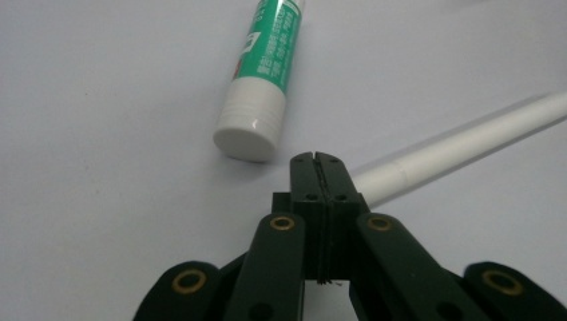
From the viewpoint of this photo, the surface at (31, 218) is 11.0 cm away.
The estimated depth of the white pen at (468, 143) from the camera is 13.3 cm.
Of the surface at (165, 191) and the surface at (433, 138), the shallower in depth is the surface at (165, 191).
Of the surface at (245, 102) and the surface at (312, 135), nearest the camera position is the surface at (245, 102).
From the surface at (165, 191) to the white pen at (468, 143) it is 13.7 cm.
